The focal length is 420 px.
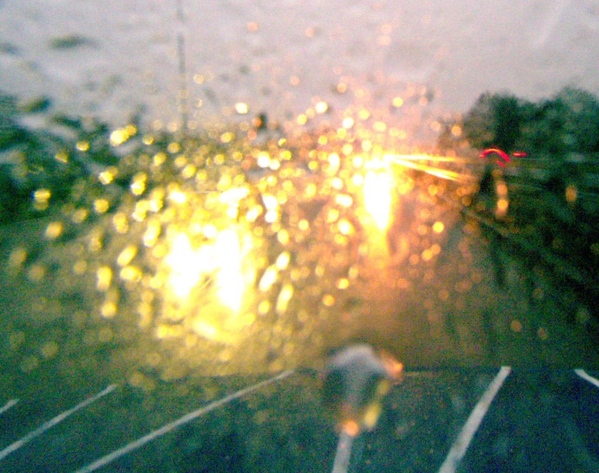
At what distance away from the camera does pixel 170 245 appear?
8.92 m

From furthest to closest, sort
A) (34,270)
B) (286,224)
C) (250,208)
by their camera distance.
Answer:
(250,208) > (286,224) > (34,270)

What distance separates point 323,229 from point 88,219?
25.4 ft

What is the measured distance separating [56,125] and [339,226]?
52364 mm

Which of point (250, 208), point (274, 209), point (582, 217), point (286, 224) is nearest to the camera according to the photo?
point (582, 217)

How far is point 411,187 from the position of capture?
18781mm

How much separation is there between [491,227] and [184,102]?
986 inches

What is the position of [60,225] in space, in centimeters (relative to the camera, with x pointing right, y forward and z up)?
(-628, 1268, 43)

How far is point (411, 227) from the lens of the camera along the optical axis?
9.23 metres

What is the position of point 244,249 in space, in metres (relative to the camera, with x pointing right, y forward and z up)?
(-0.91, 8.06, -0.20)

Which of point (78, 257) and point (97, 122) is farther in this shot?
point (97, 122)

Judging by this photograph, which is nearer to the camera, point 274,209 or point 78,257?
point 78,257

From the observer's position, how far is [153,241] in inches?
372

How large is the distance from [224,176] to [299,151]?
2186 inches

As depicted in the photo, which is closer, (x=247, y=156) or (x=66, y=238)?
(x=66, y=238)

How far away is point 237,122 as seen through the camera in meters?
45.4

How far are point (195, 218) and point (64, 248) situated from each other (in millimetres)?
2668

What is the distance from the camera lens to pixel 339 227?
9726 millimetres

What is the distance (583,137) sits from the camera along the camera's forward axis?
5821 centimetres

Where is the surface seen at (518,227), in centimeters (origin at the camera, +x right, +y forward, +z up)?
(445, 802, 15)

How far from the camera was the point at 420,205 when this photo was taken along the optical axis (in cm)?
1257

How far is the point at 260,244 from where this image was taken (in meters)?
8.43

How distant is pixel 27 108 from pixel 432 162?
33562 millimetres
